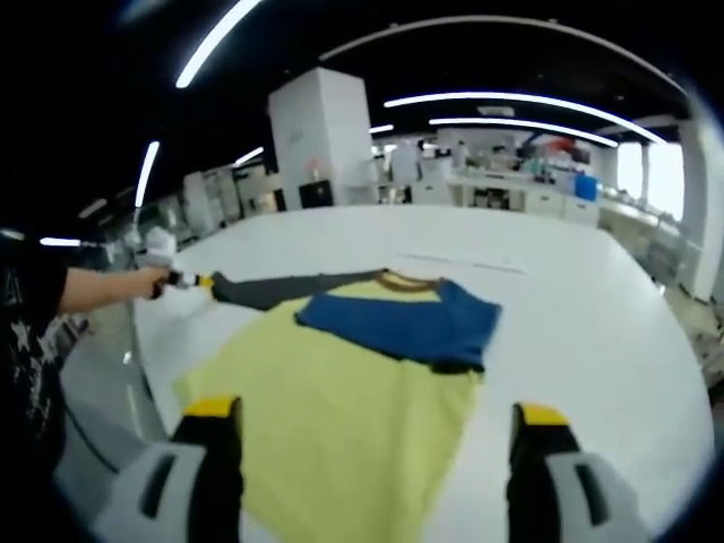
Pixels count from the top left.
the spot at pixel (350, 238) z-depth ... 74.1 cm
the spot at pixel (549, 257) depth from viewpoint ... 46.8 cm
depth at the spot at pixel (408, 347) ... 28.6 cm
